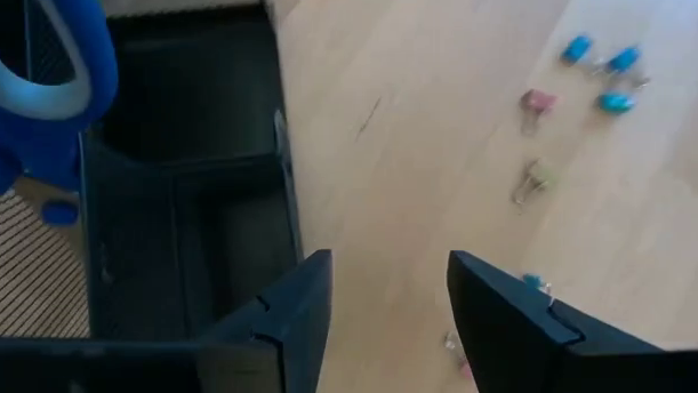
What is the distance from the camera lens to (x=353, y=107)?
21.4 centimetres

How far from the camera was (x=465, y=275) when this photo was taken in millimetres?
90

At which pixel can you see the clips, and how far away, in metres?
[625,59], 0.228 metres

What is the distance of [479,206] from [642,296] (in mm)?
107

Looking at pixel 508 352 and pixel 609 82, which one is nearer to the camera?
pixel 508 352

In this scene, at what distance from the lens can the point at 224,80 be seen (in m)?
0.210

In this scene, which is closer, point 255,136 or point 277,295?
point 277,295

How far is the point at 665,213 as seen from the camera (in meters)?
0.217

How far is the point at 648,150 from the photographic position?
222mm

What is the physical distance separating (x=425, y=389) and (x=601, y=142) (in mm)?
176

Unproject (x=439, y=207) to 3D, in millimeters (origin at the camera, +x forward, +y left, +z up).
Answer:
(208, -51, -6)

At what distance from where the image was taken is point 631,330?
0.205 m

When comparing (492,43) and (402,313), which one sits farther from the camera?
(492,43)

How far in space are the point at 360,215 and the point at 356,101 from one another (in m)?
0.066

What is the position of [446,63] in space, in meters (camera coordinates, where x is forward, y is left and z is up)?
(0.222, -0.058, 0.079)

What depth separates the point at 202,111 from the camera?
0.680 ft

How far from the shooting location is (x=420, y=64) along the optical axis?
22.1cm

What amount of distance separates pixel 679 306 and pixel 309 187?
0.727ft
